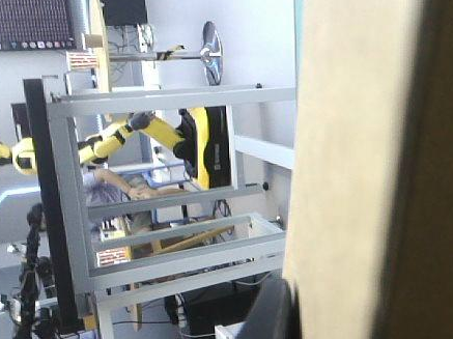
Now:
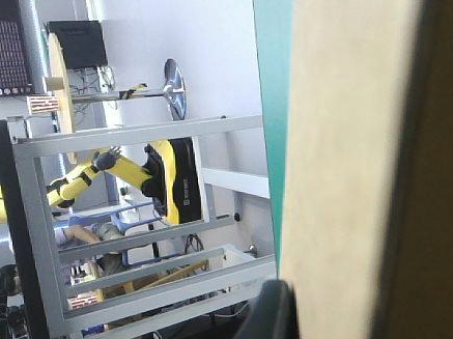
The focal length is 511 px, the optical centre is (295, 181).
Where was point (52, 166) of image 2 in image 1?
[87, 123]
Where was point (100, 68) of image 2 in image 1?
[140, 27]
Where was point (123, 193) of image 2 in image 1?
[157, 151]
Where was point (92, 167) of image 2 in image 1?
[127, 126]
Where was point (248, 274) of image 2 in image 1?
[271, 246]
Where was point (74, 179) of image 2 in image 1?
[108, 137]
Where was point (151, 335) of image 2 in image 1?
[174, 297]
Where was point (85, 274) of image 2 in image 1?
[115, 228]
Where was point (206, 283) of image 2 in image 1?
[231, 252]
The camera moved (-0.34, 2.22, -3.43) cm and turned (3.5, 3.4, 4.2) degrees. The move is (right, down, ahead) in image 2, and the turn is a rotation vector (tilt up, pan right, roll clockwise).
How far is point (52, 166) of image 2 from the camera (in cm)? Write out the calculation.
Same point in image 1: (87, 123)
Lens distortion: small
With the camera's turn undone = (87, 123) rotated by (-3.5, -3.4, -4.2) degrees = (49, 170)
Parallax in y = 170 - 166 = 4 px, too small to triangulate
Depth by eye ≈ 384.4 cm
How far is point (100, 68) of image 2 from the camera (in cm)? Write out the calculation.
Same point in image 1: (140, 27)
Lens distortion: small
With the camera's turn undone = (140, 27) rotated by (-3.5, -3.4, -4.2) degrees = (99, 71)
Parallax in y = 71 - 68 = 3 px, too small to triangulate
Depth by eye ≈ 532.4 cm
